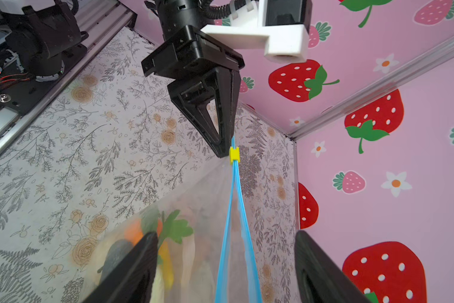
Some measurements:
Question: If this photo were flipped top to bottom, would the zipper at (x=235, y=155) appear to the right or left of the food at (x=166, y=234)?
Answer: Right.

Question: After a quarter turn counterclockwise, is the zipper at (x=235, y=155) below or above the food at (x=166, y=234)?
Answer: Above.

